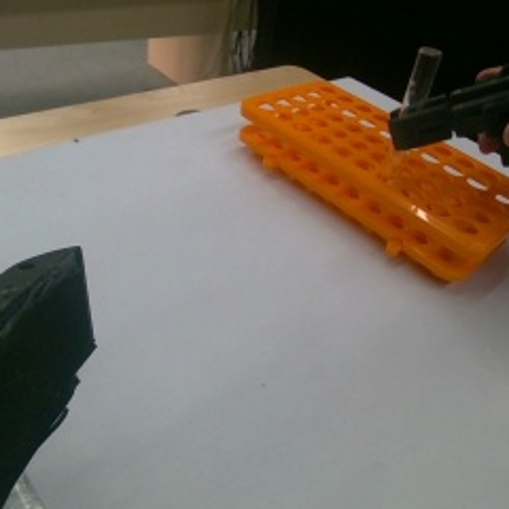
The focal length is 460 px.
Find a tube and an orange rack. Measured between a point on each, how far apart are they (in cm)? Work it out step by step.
Tube: at (423, 73), depth ≈ 31.4 cm
Orange rack: at (348, 136), depth ≈ 39.5 cm
Offset across the image ≈ 4.4 cm
Depth offset = 39.5 - 31.4 = 8.1 cm
Distance = sqrt(offset across the image^2 + depth offset^2) = sqrt(4.4^2 + 8.1^2) = 9.2 cm
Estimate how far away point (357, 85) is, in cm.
61.3
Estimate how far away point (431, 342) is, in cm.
30.2
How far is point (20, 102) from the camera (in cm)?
178.9
